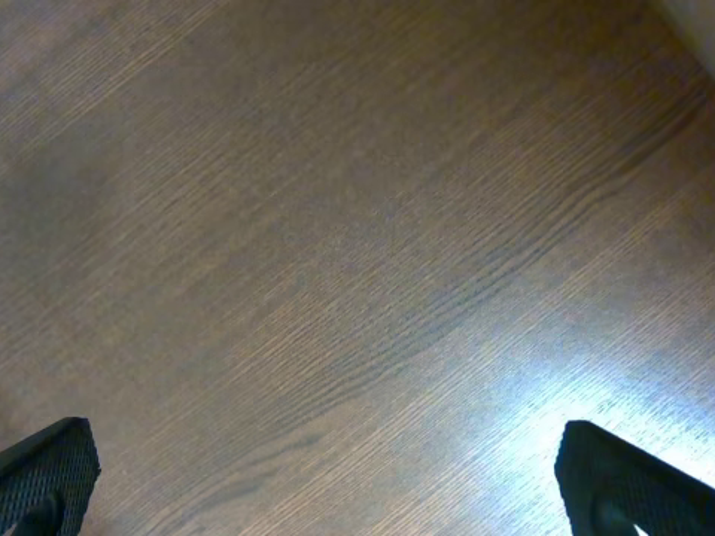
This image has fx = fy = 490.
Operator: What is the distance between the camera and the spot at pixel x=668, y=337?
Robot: approx. 34.4 centimetres
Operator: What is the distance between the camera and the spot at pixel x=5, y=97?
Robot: approx. 31.5 centimetres
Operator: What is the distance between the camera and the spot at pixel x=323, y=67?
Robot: approx. 33.5 centimetres
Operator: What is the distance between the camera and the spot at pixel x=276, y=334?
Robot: approx. 32.1 centimetres
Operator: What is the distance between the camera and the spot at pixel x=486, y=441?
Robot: approx. 32.9 centimetres
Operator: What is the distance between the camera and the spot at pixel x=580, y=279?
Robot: approx. 34.1 centimetres
